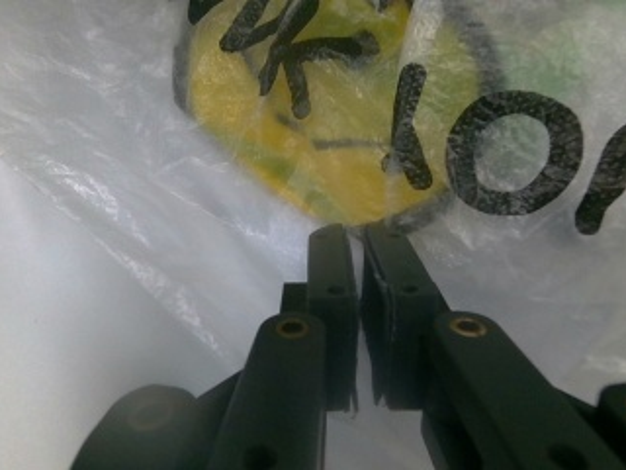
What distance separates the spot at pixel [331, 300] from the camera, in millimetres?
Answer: Estimated at 74 millimetres.
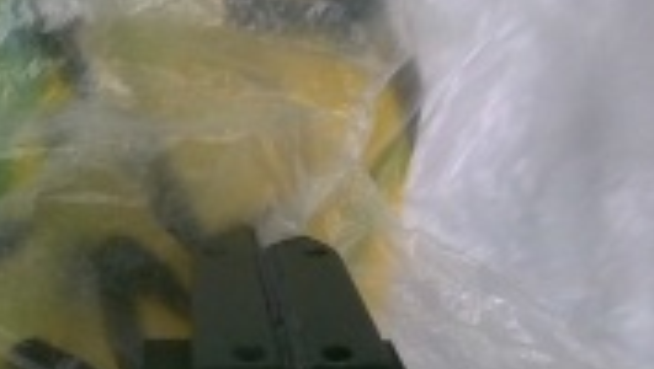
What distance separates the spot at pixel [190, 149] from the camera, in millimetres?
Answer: Estimated at 124 millimetres.
